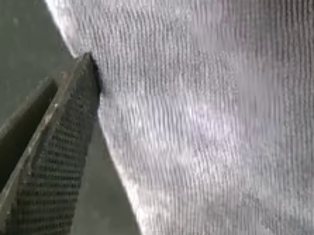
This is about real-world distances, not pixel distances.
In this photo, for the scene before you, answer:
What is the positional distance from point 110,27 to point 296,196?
0.232 ft

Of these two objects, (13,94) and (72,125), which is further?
(13,94)

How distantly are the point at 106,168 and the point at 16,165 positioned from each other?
0.067 meters

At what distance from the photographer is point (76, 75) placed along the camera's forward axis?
11.2 cm

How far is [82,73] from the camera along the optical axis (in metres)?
0.113

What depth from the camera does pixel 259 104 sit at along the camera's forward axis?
118 mm

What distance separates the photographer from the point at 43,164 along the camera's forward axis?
9.0 cm

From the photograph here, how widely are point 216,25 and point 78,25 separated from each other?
1.36 inches

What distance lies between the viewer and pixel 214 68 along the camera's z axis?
11.5 cm

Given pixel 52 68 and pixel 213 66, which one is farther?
pixel 52 68

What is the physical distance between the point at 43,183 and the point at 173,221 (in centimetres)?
6.1

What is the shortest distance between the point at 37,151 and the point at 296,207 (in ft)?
0.258

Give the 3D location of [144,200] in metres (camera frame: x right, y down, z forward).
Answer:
(-0.003, 0.025, 0.142)

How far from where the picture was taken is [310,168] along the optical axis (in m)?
0.125

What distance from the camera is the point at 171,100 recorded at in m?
0.123

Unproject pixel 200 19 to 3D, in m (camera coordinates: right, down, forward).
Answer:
(0.011, -0.024, 0.108)

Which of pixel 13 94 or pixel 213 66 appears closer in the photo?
pixel 213 66

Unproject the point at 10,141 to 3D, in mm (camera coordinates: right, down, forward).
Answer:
(-28, 4, 94)

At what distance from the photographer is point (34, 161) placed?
0.088 meters

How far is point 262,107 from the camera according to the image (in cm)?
11.9

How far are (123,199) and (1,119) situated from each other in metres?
0.047
